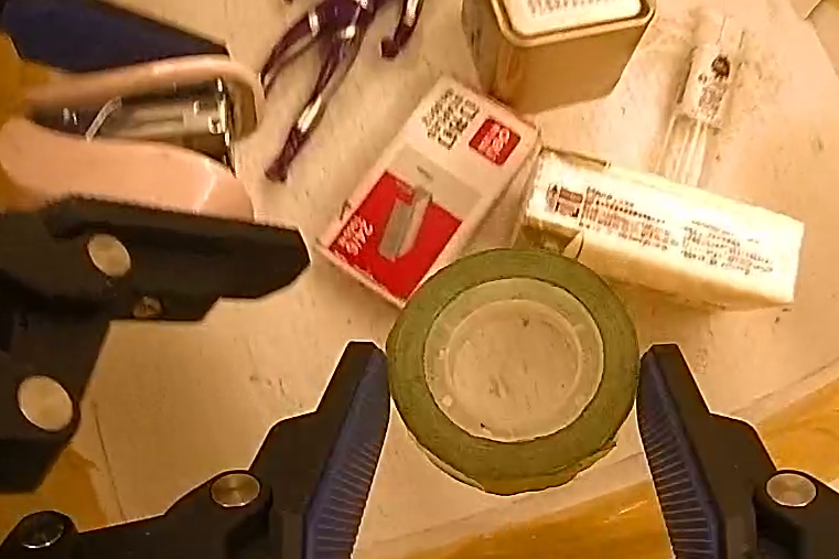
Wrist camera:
A gripper closing on the green tape roll needs an opening of about 0.043 m.
A string stretched from the green tape roll at (514, 355) to the box at (557, 12) would measure 0.117 m.
The green tape roll sits 0.117 m from the camera.
